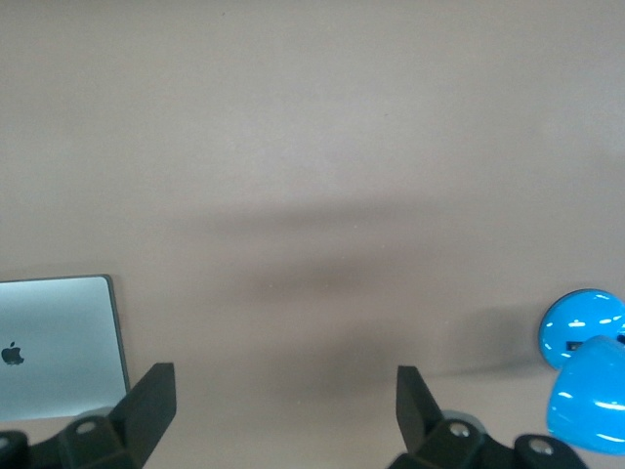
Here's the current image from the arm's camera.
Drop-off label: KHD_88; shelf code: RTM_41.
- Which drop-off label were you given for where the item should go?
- The drop-off label is KHD_88.
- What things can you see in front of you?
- I can see a silver device with an Apple logo, a glossy bright blue object with rounded parts, and two black gripper fingers.
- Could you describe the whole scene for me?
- I'm looking at a plain beige surface that is mostly empty, with some soft shadows across the middle. A silver device with a dark apple-shaped logo is at the left edge, and a shiny blue rounded object is at the right edge. My two black gripper fingers reach in from the bottom.
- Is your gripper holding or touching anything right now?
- No, my gripper fingers are open with nothing between them.
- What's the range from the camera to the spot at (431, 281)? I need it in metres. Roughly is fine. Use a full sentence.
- Relative to the camera, the spot at (431, 281) sits at a depth of 0.55 m.
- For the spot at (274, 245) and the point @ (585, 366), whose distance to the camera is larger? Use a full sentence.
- Between the point @ (585, 366) and the spot at (274, 245), the one that lies farther from the camera is the spot at (274, 245).
